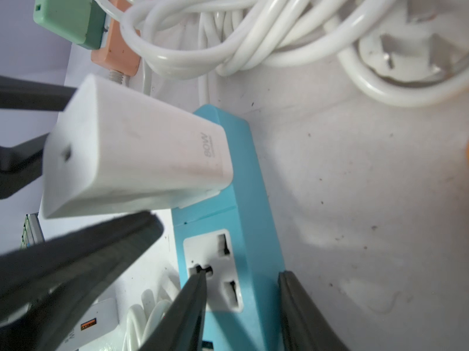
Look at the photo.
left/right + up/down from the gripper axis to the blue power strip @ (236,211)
In the gripper frame, pointing the fingers straight at the blue power strip @ (236,211) calls for a shift of 2 mm to the left and 32 mm up.

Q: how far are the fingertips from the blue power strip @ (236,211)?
The blue power strip @ (236,211) is located 34 mm from the end effector's fingertips.

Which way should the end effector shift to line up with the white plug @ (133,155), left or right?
Relative to my fingers, the white plug @ (133,155) is on my left.

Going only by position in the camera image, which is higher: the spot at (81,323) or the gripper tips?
The gripper tips are higher in the camera image.

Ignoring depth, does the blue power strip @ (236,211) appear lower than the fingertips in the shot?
No.

